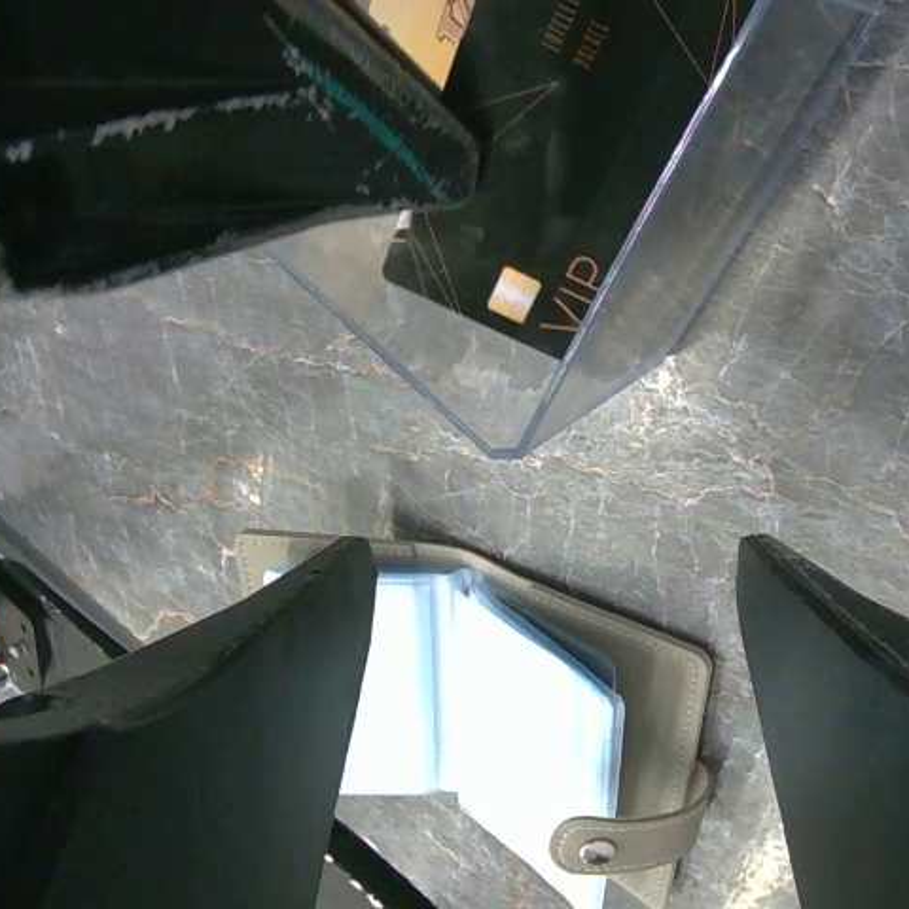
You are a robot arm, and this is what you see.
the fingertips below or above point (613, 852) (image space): Above.
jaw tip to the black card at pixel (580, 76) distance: 0.092 meters.
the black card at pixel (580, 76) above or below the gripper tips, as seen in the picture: Above.
